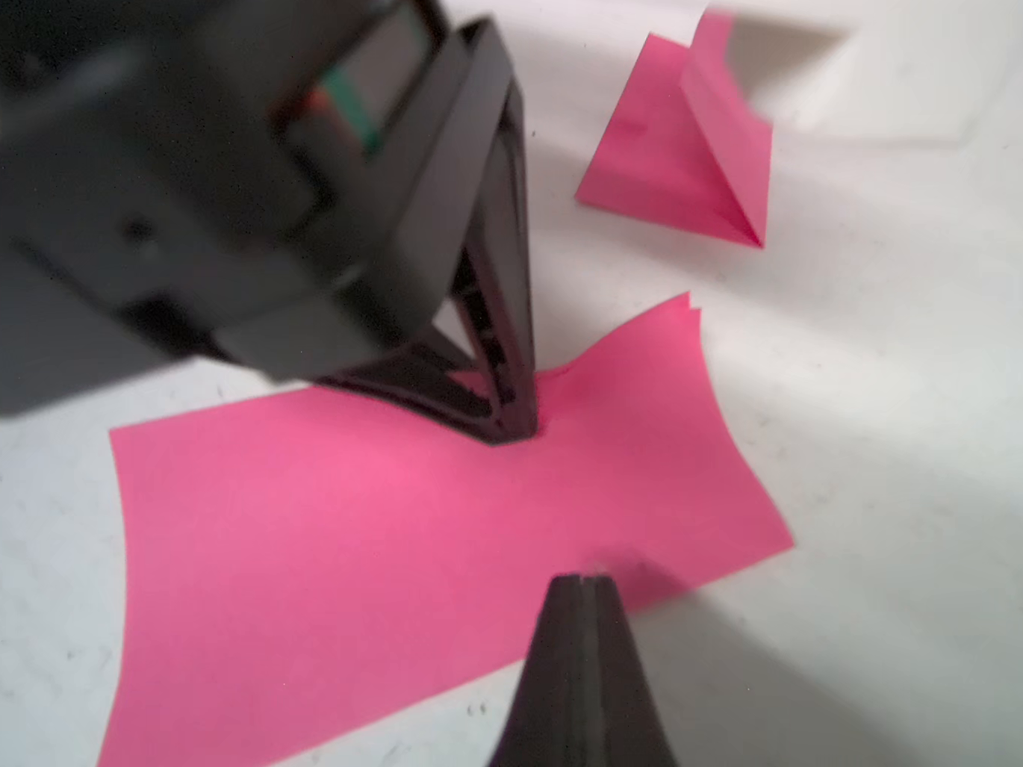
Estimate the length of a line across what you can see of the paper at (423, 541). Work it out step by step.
True size ≈ 14.8 cm
Edges: (127, 611), (746, 465)
Apparent size = √((746 - 127)² + (611 - 465)²) = 636 px
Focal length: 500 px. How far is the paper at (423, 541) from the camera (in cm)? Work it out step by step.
Distance from the camera = focal length × true size / apparent size = 500 × 14.8 / 636 = 11.6 cm
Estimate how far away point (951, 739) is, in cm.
10.3
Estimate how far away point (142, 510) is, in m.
0.12
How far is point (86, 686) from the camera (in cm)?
10.1
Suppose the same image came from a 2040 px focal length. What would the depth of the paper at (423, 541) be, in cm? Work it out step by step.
Distance from the camera = focal length × true size / apparent size = 2040 × 14.8 / 636 = 47.5 cm
